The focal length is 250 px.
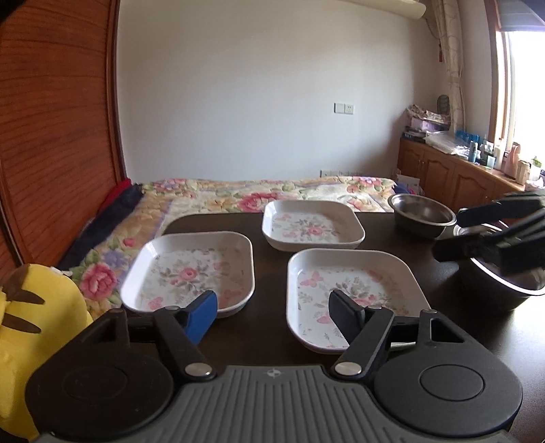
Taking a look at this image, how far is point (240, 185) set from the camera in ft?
4.25

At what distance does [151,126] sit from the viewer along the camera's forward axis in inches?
68.22

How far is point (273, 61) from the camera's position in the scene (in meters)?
1.58

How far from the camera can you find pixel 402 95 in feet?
5.71

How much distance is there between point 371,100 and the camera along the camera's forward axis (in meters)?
1.77

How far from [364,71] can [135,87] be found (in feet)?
6.06

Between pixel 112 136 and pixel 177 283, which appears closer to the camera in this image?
pixel 177 283

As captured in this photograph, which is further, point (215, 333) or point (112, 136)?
point (112, 136)

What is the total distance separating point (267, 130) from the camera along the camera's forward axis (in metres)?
1.86

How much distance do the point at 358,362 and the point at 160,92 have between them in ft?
7.05

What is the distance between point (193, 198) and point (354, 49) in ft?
5.61

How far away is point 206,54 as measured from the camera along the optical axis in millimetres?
1501

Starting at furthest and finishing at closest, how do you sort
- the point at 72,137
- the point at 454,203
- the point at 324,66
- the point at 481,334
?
1. the point at 324,66
2. the point at 454,203
3. the point at 72,137
4. the point at 481,334

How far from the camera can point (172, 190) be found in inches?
44.99

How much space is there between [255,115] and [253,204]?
1.07 meters

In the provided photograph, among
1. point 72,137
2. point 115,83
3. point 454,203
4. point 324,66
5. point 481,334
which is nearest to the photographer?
point 481,334

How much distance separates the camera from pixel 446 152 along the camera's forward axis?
4.597ft

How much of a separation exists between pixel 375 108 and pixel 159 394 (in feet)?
7.39

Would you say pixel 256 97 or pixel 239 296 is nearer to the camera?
pixel 239 296

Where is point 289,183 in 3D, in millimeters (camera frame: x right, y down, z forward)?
(69, -288, 1323)

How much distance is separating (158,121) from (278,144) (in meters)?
1.00

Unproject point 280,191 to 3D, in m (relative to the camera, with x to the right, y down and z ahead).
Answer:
(0.021, -0.229, 1.231)

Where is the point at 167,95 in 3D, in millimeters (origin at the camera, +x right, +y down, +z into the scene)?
(-846, -1111, 1629)
